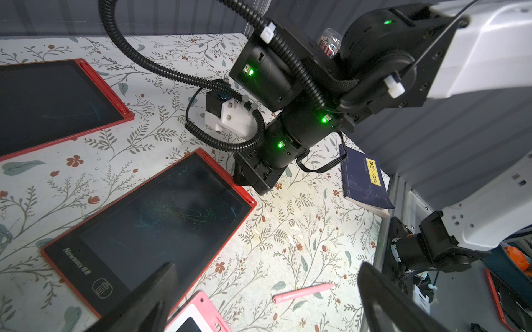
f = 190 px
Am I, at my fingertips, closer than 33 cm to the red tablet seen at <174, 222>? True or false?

True

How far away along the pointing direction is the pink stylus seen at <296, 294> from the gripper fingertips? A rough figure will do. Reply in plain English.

Depth-wise, along the approach, the pink stylus seen at <296, 294> lies in front of the fingers by 11 cm.

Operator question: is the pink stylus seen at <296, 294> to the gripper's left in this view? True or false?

False

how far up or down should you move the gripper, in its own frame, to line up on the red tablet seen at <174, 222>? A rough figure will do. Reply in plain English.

For the arm to point straight at the red tablet seen at <174, 222>, its up/down shift in the tool frame is 10 cm down.

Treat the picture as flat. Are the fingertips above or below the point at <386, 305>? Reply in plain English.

The fingertips appear above the point at <386, 305> in the picture.

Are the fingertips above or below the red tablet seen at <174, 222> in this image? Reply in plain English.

The fingertips appear below the red tablet seen at <174, 222> in the image.

